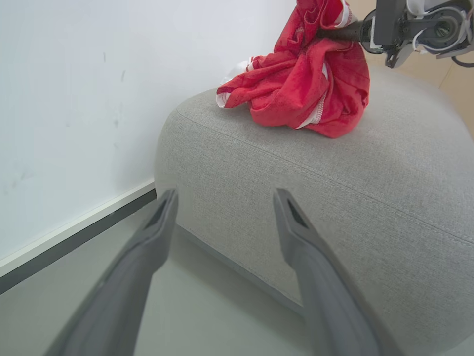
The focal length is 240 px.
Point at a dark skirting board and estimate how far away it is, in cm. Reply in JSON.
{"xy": [31, 267], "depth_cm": 44.9}
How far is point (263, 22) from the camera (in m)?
0.756
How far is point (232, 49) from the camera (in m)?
0.689
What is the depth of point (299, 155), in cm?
32.4
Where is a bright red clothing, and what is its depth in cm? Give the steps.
Position in the image: (308, 89)
Edge pixels: (274, 47), (358, 122)
Span in pixels = √((358 - 274)² + (122 - 47)²) = 113 px
Real span ≈ 15.3 cm
Depth = focal length · real span / span in pixels = 240 · 15.3 / 113 = 32.5 cm
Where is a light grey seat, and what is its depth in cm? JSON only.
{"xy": [351, 173], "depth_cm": 30.3}
